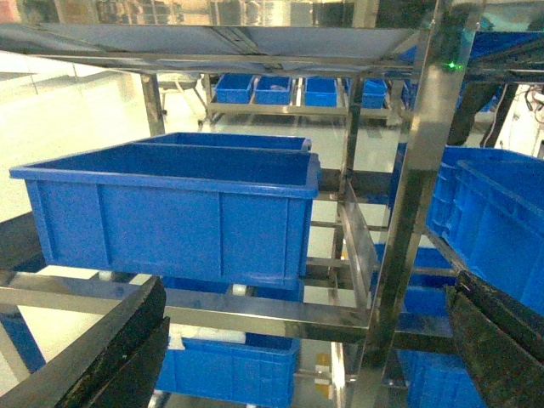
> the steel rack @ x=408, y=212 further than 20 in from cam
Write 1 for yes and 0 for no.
0
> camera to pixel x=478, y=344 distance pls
3.4 in.
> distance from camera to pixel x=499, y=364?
3.2 in.
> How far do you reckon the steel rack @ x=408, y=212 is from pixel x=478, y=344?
11.9 in.
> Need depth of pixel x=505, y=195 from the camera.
20.3 in.
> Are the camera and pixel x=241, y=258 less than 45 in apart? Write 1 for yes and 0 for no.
1
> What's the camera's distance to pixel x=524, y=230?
18.3 in.
